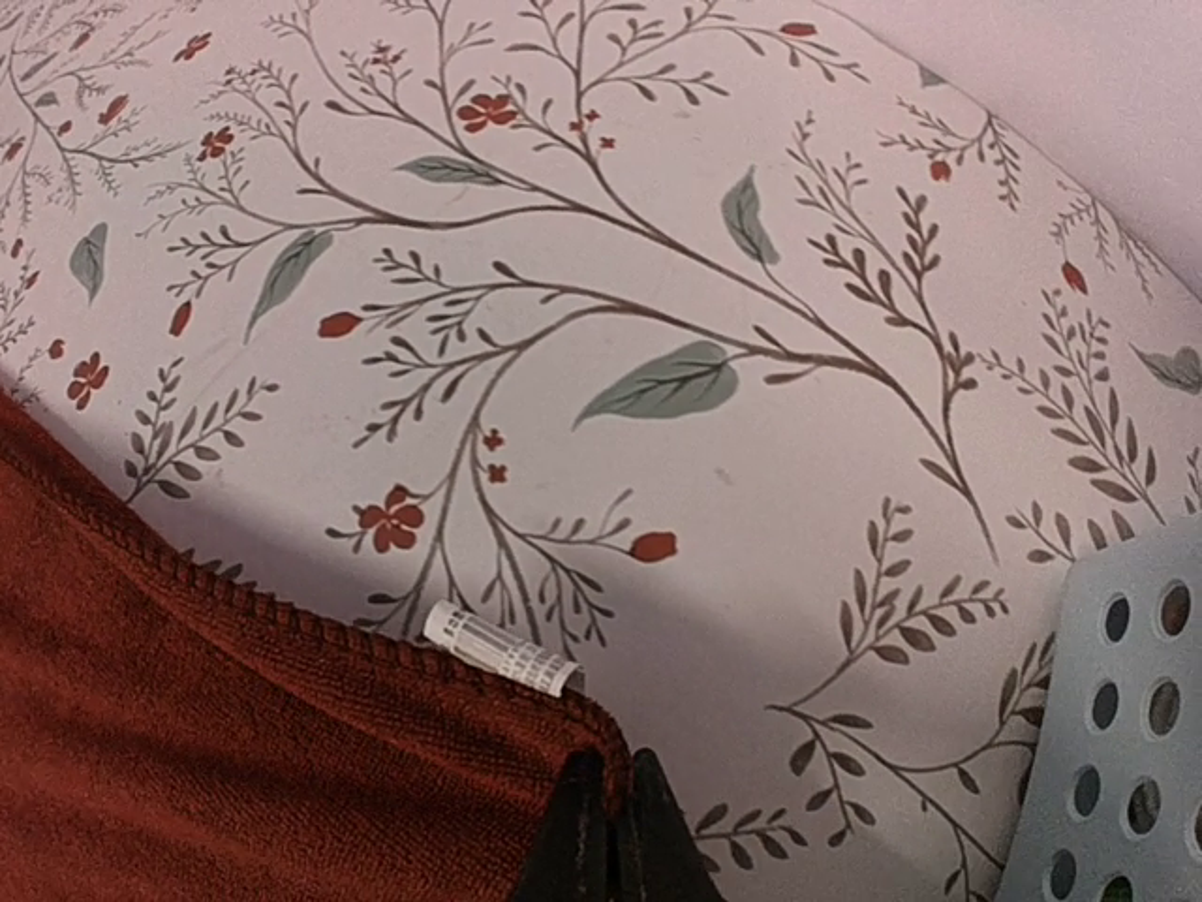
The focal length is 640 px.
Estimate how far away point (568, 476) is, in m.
0.120
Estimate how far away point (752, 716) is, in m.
0.105
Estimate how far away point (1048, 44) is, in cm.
11.3
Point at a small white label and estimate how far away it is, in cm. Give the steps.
Location: (457, 630)
Opposite edges: (429, 618), (580, 690)
Apparent size = √((580 - 429)² + (690 - 618)²) = 167 px
Physical size ≈ 2.9 cm
Depth = focal length × physical size / apparent size = 640 × 2.9 / 167 = 11.1 cm
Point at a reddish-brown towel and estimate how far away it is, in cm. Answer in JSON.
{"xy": [211, 741], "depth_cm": 9.3}
